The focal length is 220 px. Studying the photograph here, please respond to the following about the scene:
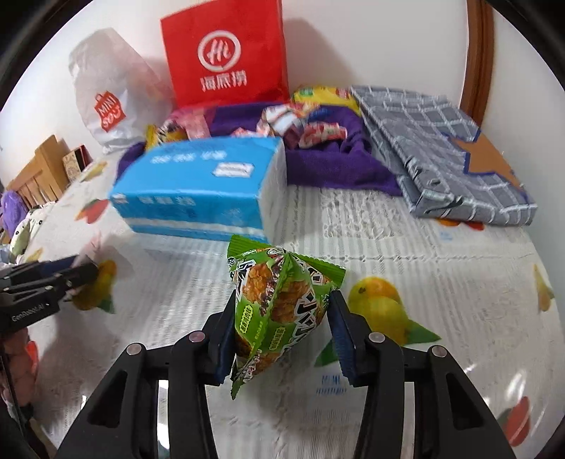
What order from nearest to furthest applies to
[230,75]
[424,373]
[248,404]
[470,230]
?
1. [424,373]
2. [248,404]
3. [470,230]
4. [230,75]

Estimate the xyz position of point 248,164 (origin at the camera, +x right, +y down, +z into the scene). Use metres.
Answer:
(-0.027, -0.053, 0.145)

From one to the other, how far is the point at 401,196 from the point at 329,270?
0.150 meters

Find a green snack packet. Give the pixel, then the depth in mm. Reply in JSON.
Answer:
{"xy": [279, 304], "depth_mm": 81}

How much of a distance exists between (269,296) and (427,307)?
0.401 ft

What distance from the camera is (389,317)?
128 millimetres

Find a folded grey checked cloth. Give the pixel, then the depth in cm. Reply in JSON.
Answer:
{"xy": [445, 155], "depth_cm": 23.1}

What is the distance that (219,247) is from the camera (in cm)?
17.3

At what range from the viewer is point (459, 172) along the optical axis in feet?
0.680

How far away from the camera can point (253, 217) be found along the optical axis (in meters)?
0.142

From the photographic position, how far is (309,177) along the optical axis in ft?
0.695

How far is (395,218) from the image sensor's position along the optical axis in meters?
0.186

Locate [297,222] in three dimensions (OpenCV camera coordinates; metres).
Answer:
(0.009, -0.015, 0.187)

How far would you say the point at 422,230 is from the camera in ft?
0.575

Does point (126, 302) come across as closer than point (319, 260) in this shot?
No

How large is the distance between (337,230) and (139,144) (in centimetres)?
32.2

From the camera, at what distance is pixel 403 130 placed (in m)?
0.216

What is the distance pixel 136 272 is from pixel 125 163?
0.584ft

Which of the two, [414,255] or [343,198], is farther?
[343,198]
